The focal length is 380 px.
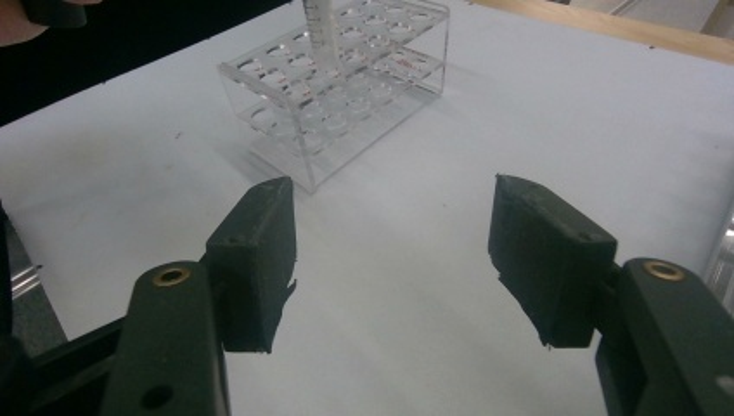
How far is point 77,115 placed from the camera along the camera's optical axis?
0.36 meters

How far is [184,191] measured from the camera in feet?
0.91

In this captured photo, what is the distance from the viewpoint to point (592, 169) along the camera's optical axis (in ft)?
0.84

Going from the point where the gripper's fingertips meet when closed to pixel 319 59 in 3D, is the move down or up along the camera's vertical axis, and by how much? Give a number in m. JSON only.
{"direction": "up", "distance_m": 0.094}

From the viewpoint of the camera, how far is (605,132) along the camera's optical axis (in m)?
0.28

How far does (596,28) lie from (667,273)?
45.9 centimetres

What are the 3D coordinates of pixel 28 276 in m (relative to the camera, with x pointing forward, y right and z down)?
(0.241, -0.217, 0.044)

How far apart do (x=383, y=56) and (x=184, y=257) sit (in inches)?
7.23

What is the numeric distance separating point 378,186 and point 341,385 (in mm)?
132

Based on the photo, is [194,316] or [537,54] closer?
[194,316]

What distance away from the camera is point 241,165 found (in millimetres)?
291

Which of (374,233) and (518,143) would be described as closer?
(374,233)

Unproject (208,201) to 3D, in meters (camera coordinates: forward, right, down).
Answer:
(0.268, -0.113, -0.004)

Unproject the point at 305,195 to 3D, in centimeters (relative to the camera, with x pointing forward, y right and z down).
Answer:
(26.4, -4.3, -0.9)

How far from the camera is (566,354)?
0.18 metres

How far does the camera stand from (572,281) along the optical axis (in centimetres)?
7.6

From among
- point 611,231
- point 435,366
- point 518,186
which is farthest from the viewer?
point 611,231

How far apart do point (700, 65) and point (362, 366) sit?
38.0 cm

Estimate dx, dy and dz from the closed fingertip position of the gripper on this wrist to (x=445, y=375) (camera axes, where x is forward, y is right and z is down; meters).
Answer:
(0.067, 0.029, 0.073)

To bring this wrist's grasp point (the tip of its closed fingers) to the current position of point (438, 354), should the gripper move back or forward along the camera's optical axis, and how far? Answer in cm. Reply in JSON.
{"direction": "forward", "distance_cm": 7.4}

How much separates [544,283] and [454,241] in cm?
14.7

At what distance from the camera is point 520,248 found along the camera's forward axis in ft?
0.30

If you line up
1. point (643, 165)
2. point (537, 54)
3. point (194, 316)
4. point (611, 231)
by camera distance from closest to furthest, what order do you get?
point (194, 316) < point (611, 231) < point (643, 165) < point (537, 54)

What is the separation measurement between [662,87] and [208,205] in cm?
37.2

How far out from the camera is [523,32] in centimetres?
39.1

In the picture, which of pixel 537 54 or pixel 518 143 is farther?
pixel 537 54

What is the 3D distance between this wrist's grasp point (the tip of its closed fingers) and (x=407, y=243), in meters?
0.12
